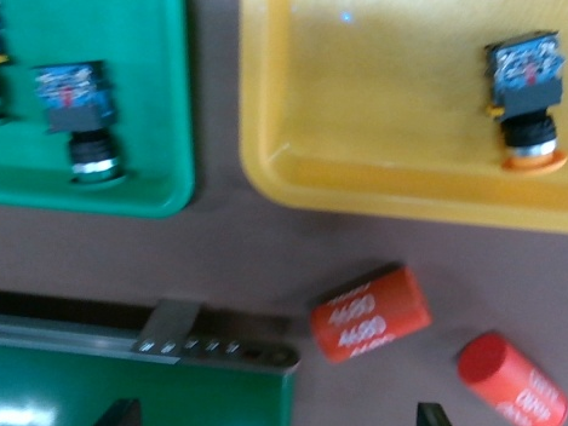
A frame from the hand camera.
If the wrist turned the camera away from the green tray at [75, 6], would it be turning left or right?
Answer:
Right
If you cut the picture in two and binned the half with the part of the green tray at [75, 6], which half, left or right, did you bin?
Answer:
Left
